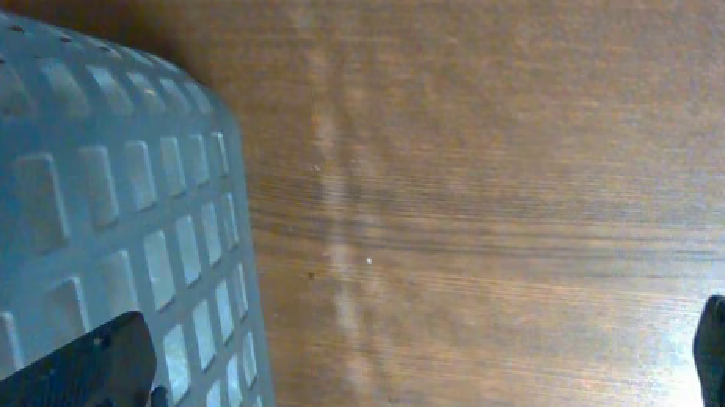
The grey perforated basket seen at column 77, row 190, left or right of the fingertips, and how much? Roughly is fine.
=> From here, 4 inches left.
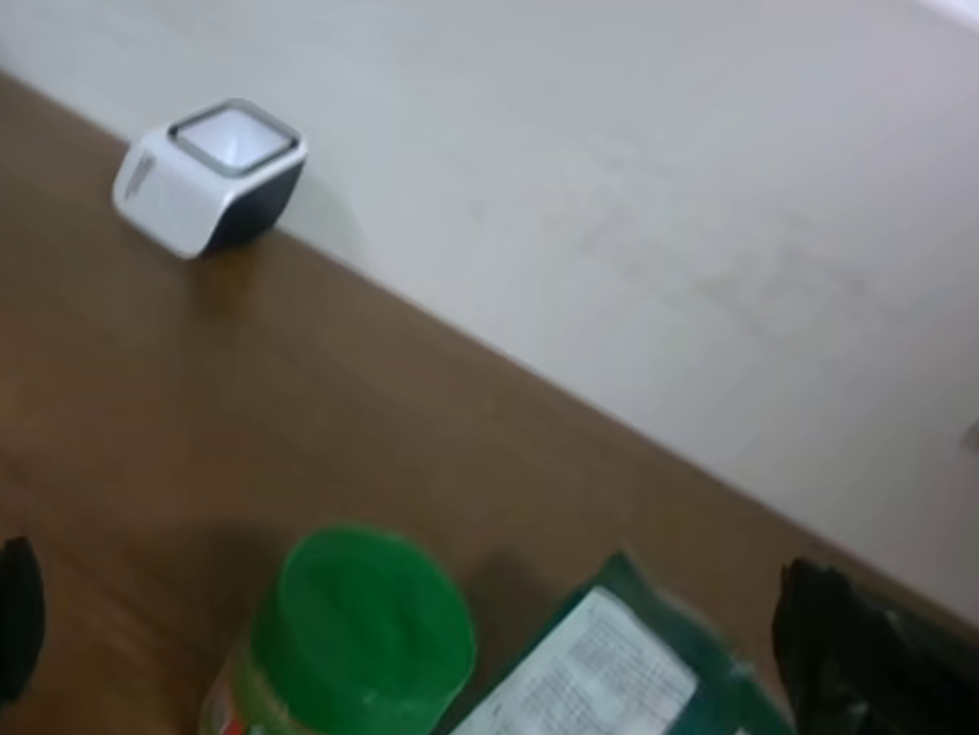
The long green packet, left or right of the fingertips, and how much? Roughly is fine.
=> From here, 4 inches right.
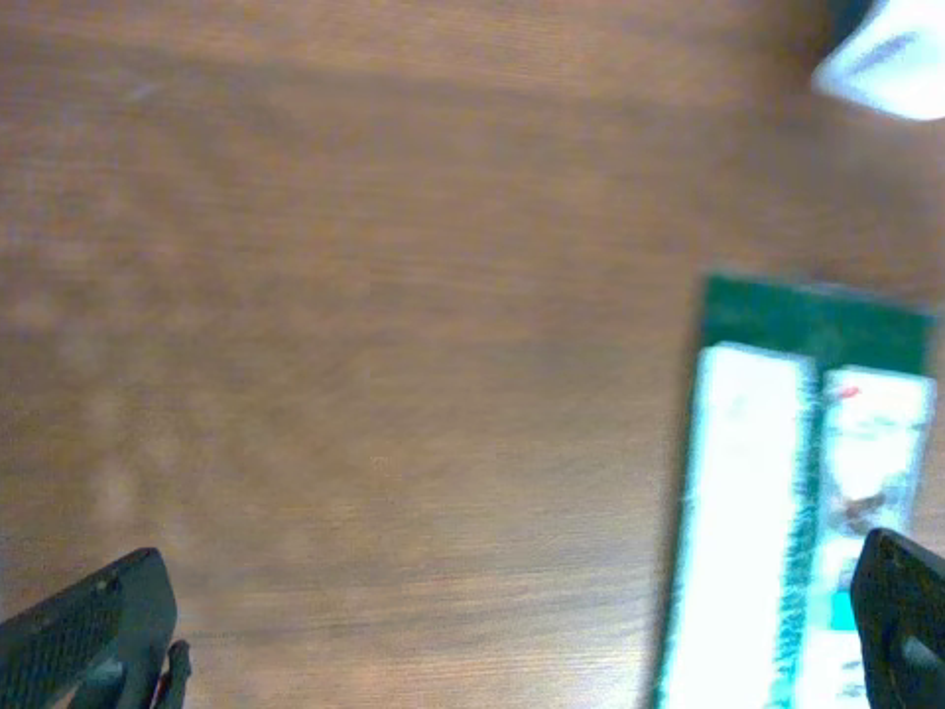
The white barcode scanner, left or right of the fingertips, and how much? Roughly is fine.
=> From here, 8 inches right.
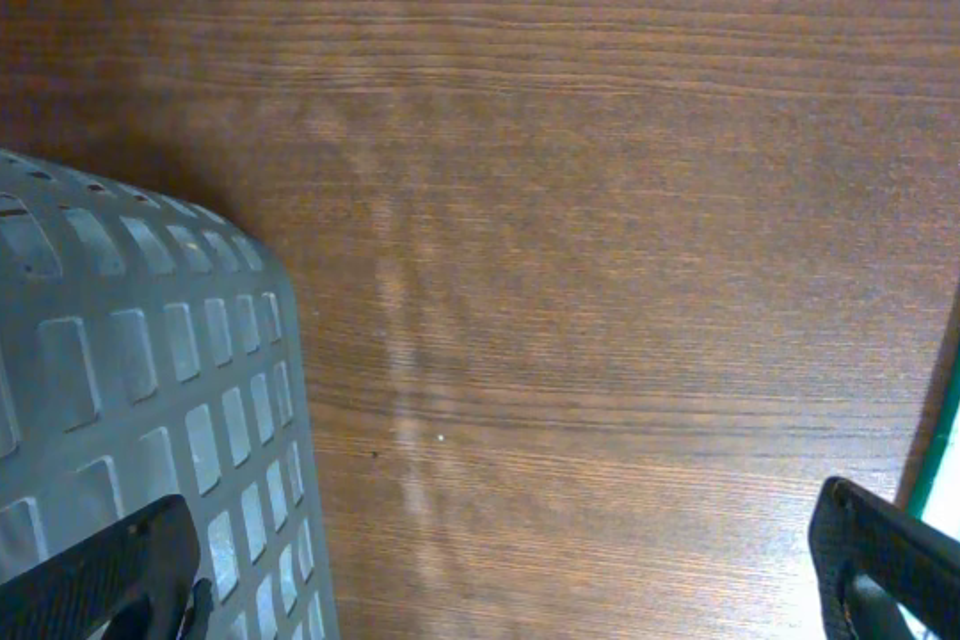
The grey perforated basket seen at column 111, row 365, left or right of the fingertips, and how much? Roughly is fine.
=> From here, 4 inches left.
